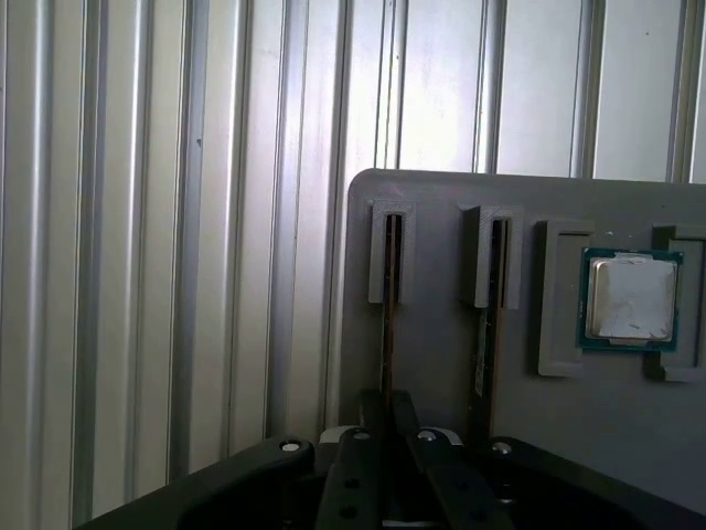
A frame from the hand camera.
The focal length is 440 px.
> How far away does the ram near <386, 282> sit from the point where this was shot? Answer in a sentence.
I'd estimate 16.3 centimeters.
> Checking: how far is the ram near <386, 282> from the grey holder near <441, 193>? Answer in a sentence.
My estimate is 4.0 centimeters.
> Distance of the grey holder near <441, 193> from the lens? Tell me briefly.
Estimated at 16.7 centimeters.
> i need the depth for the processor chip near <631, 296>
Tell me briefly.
15.6 centimeters.
